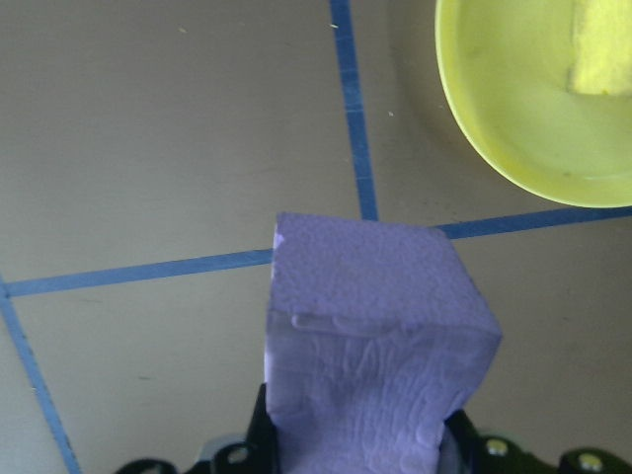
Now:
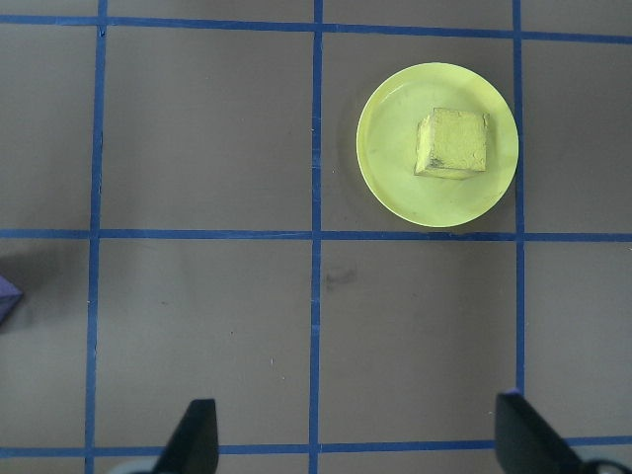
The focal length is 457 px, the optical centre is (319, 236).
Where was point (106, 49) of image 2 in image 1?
out of view
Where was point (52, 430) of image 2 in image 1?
out of view
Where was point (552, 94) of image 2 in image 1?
out of view
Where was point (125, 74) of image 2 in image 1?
out of view
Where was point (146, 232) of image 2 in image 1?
[76, 280]
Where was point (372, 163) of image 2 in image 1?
[473, 82]
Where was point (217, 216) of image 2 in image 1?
[187, 236]
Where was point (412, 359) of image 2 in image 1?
[559, 413]
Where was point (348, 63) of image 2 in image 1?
out of view
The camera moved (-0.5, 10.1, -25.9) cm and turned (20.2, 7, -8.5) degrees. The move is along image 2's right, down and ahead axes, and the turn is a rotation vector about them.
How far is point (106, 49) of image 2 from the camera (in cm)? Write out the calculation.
In image 1: out of view, so can't triangulate
Depth by eye: about 50.5 cm
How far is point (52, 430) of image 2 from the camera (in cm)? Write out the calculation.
In image 1: out of view, so can't triangulate
Depth by eye: about 49.2 cm
